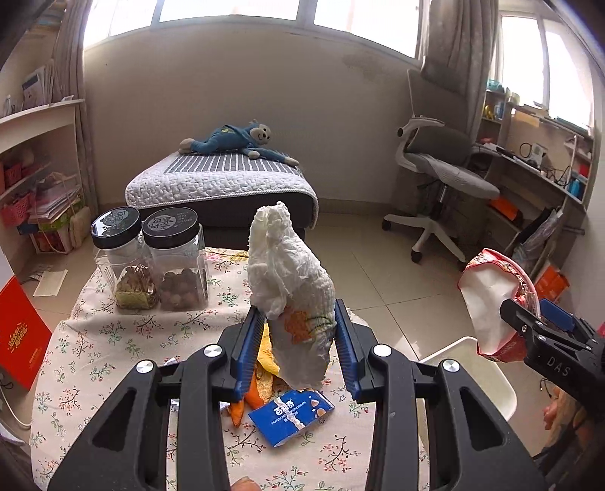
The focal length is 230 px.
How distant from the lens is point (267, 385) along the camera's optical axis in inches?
10.85

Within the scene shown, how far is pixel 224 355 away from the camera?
75 millimetres

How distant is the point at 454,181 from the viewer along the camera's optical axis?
2.605ft

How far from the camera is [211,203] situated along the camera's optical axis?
57.9 cm

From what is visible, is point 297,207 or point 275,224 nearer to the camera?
point 275,224

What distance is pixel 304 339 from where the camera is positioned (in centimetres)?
10.1

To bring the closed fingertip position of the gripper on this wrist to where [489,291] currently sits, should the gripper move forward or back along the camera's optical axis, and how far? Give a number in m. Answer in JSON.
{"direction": "forward", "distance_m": 0.023}

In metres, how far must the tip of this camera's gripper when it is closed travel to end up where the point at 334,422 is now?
0.234

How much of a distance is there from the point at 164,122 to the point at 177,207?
3.012 ft

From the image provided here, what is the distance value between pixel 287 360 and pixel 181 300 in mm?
324

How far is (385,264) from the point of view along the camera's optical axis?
1030 mm

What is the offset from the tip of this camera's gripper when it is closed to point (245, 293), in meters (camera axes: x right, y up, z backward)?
(-0.097, -0.046, -0.294)

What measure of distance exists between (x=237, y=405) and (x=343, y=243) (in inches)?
38.59

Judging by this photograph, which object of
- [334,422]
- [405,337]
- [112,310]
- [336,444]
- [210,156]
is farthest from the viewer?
[210,156]

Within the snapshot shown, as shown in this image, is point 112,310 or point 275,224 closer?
point 275,224

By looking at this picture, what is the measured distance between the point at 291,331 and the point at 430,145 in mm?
1321

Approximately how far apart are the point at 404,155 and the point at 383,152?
188mm

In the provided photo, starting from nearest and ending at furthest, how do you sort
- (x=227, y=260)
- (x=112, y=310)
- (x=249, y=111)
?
1. (x=112, y=310)
2. (x=227, y=260)
3. (x=249, y=111)

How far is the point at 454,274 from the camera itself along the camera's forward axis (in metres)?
1.032

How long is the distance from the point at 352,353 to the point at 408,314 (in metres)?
0.835

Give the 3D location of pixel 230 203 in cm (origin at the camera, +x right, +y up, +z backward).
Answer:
(-17.7, 12.3, -59.0)

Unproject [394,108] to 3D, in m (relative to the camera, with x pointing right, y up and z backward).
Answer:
(0.564, 0.831, -1.100)

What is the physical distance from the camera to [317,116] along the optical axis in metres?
1.075

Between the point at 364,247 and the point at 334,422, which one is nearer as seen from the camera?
the point at 334,422

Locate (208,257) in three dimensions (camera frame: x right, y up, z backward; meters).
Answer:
(-0.192, -0.016, -0.475)

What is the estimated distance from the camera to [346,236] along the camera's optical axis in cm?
119.4

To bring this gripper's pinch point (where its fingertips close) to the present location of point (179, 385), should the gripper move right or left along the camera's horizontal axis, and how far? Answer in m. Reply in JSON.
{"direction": "left", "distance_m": 0.040}
